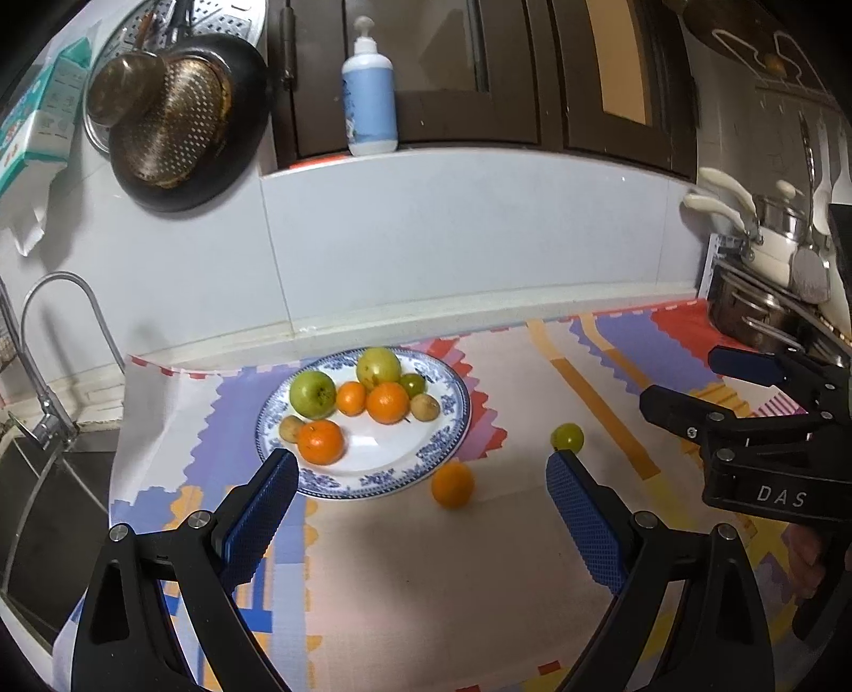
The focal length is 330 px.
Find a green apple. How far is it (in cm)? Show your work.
Location: (312, 390)
Endpoints: (289, 395), (336, 395)
Size in pixels = 336 - 289 = 47 px
Real size ~ 4.7 cm
Depth = focal length * real size / size in pixels = 330 * 4.7 / 47 = 33.0 cm
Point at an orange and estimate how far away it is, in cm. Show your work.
Location: (320, 438)
Endpoints: (317, 420), (323, 465)
Size in pixels = sqrt((323 - 317)**2 + (465 - 420)**2) = 45 px
Real size ~ 3.9 cm
Depth = focal length * real size / size in pixels = 330 * 3.9 / 45 = 28.6 cm
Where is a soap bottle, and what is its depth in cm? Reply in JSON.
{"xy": [359, 90], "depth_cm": 26.3}
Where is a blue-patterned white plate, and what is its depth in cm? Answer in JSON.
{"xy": [383, 460], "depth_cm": 27.4}
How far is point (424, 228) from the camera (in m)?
0.361
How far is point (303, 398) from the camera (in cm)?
30.1
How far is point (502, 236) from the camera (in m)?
0.380
